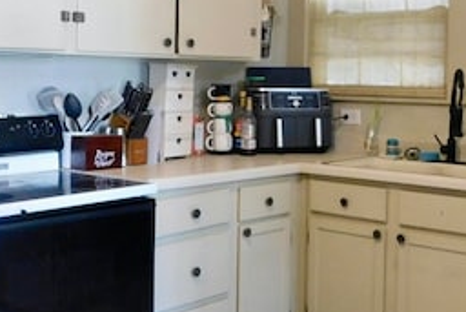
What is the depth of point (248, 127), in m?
3.551
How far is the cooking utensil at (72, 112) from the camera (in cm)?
300.4
